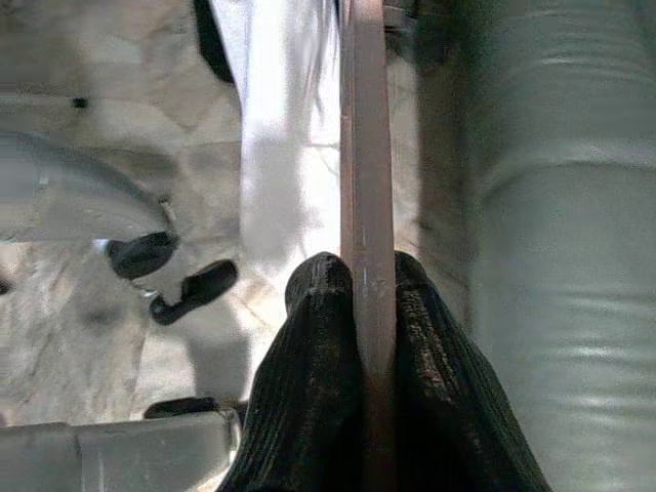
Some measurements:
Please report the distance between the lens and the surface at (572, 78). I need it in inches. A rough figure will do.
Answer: 20 inches
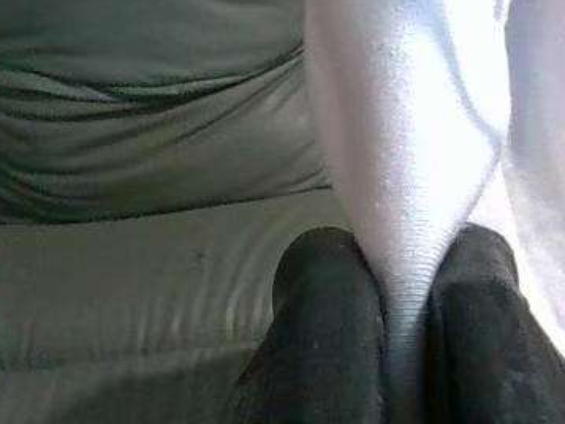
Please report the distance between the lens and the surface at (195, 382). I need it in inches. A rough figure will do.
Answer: 23 inches
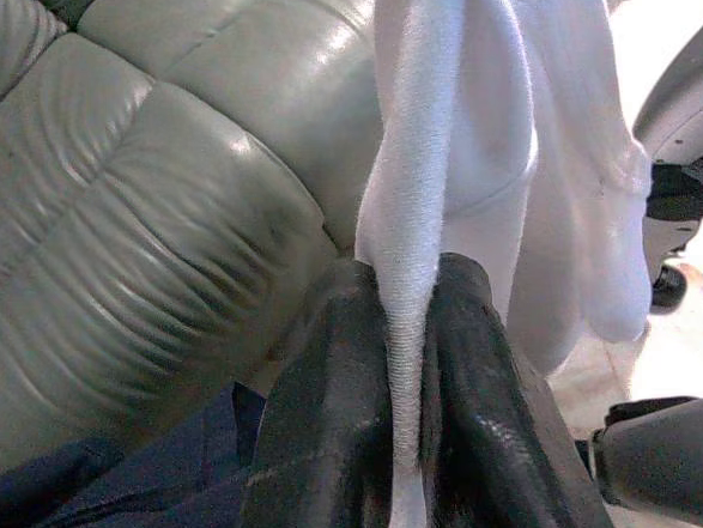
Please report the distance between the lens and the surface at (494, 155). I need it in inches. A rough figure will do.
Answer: 4 inches
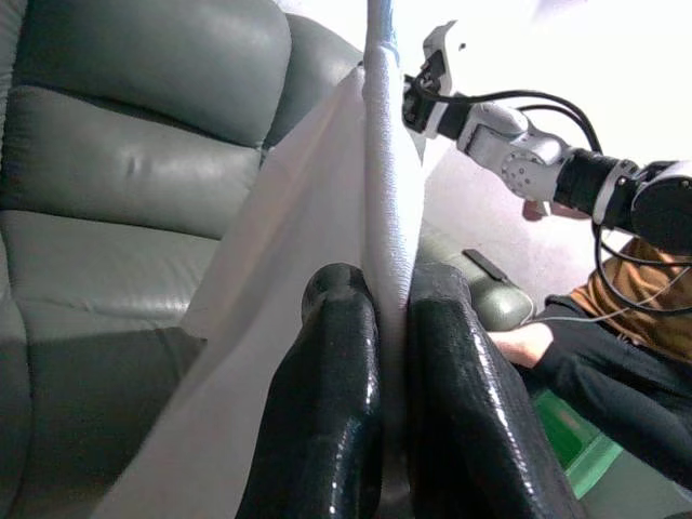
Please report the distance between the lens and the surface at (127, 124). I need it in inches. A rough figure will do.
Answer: 35 inches
